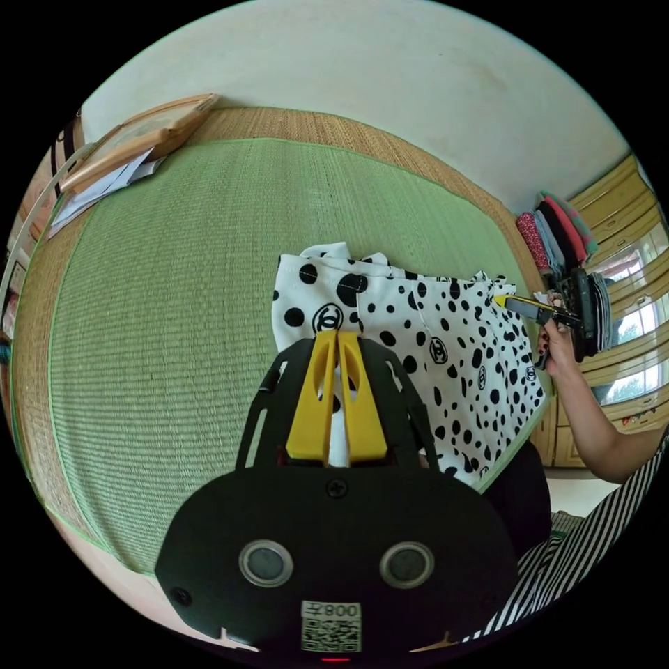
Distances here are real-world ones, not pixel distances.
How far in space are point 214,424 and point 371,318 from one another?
0.199 meters

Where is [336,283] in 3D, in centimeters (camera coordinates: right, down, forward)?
(-0.1, -6.3, 20.7)

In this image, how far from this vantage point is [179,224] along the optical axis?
0.178 meters

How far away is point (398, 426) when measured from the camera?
0.069 m

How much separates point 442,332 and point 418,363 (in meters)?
0.069

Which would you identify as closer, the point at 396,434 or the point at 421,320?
the point at 396,434

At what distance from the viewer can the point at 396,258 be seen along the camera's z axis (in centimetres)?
28.0

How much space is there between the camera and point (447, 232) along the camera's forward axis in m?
0.359

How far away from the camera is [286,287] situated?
195 mm

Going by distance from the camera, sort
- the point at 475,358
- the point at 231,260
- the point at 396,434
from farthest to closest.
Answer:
1. the point at 475,358
2. the point at 231,260
3. the point at 396,434

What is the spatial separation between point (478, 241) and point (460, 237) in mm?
106

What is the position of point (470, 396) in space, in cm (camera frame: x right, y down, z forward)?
(20.6, 8.5, 25.6)

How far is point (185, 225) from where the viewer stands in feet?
0.595

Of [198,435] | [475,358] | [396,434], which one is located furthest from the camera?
[475,358]

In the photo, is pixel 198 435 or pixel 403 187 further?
pixel 403 187

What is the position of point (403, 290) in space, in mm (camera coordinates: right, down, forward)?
(86, -66, 243)

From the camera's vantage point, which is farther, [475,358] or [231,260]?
[475,358]

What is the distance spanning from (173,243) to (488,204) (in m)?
1.124

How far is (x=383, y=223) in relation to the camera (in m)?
0.291

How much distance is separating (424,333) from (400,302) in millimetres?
52

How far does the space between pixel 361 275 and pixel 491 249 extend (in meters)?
0.534

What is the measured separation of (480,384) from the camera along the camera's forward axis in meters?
0.270

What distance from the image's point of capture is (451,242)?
35.4cm
